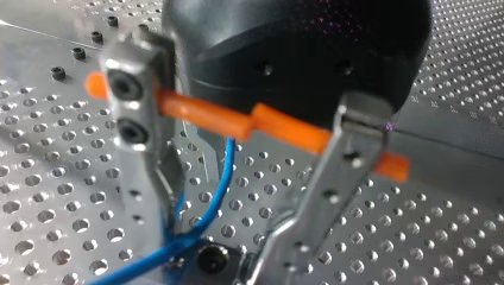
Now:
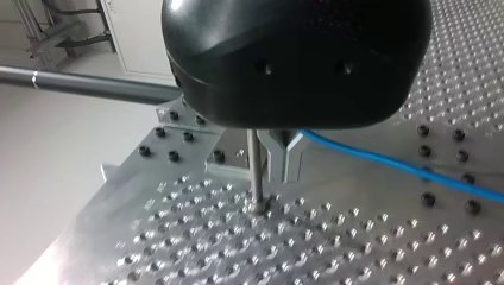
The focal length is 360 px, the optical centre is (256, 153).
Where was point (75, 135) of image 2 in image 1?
out of view
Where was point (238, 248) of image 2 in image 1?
out of view
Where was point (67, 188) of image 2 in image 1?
out of view
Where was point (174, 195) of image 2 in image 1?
out of view
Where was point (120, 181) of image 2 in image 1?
out of view
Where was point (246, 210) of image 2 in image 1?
out of view
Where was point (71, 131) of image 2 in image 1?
out of view
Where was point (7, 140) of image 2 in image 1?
out of view
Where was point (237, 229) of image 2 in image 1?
out of view
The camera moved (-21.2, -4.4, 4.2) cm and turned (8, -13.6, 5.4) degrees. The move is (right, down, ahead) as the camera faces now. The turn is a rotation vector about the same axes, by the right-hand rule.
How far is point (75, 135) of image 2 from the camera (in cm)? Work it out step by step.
Match in image 1: out of view, so can't triangulate
Depth ≈ 153.2 cm
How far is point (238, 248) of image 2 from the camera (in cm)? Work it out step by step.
Match in image 1: out of view, so can't triangulate
Depth ≈ 24.7 cm
